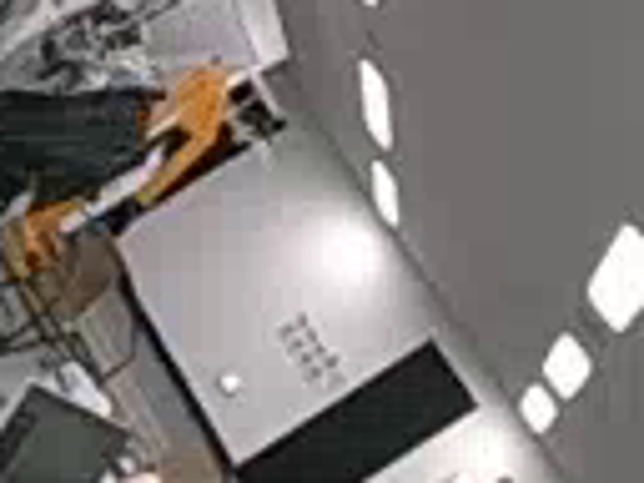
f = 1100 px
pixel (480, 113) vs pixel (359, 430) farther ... Pixel (359, 430).
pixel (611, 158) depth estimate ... 4.6 metres.
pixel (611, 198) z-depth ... 4.9 metres.
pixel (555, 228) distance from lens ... 5.8 metres.
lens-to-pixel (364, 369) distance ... 8.7 metres.
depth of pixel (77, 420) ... 1.2 metres.
